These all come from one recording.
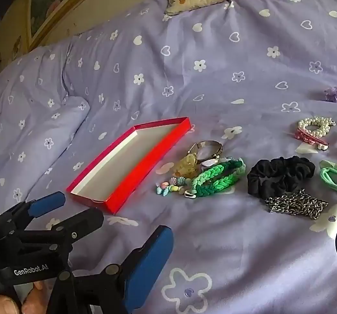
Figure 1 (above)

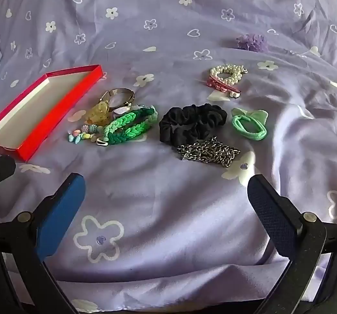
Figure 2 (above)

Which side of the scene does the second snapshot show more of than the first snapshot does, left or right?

right

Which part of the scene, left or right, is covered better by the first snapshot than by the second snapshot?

left

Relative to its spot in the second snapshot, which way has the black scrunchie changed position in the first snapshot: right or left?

right

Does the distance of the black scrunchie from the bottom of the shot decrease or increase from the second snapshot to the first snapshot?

decrease

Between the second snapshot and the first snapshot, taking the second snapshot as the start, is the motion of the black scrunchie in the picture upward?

no

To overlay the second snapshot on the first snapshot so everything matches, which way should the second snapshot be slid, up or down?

down

